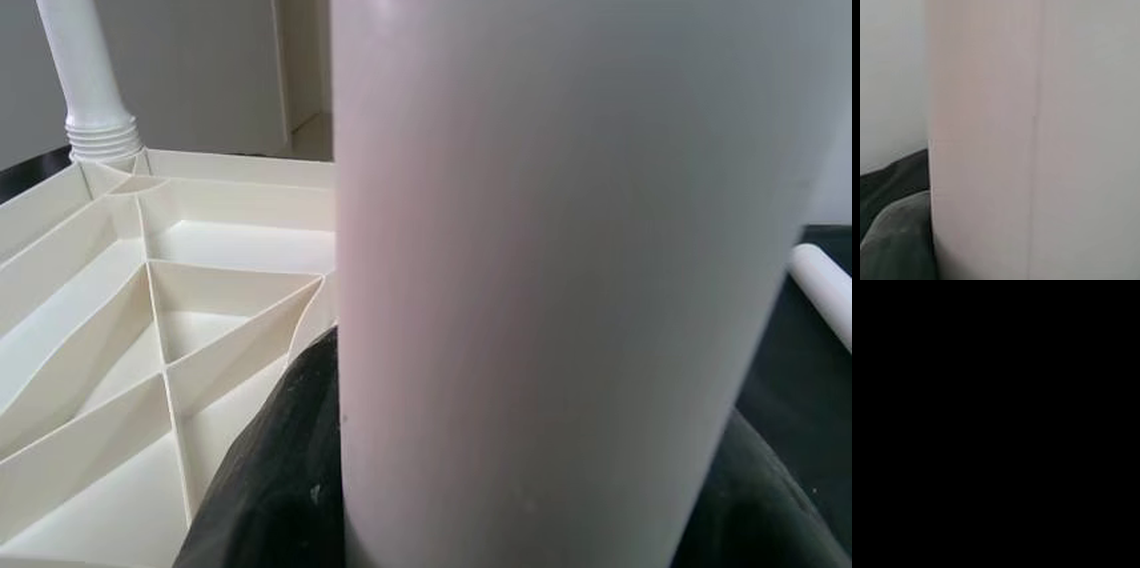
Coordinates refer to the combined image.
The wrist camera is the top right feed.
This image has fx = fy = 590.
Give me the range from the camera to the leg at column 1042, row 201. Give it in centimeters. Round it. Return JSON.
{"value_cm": 6}
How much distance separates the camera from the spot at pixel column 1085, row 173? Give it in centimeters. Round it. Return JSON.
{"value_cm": 6}
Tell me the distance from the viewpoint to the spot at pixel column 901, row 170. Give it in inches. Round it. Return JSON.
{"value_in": 25}
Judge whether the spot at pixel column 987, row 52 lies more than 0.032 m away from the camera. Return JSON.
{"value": true}
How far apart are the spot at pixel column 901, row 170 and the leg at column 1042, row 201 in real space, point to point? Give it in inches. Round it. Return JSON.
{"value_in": 23}
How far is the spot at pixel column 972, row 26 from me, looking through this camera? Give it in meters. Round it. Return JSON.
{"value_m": 0.06}
